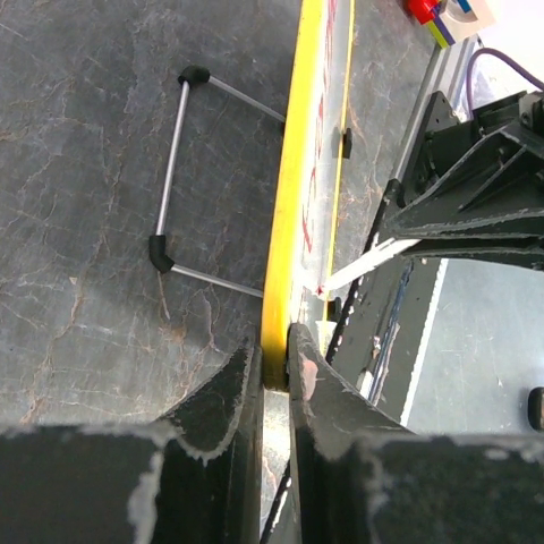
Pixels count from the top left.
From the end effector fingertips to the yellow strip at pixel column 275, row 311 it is 2.9cm.
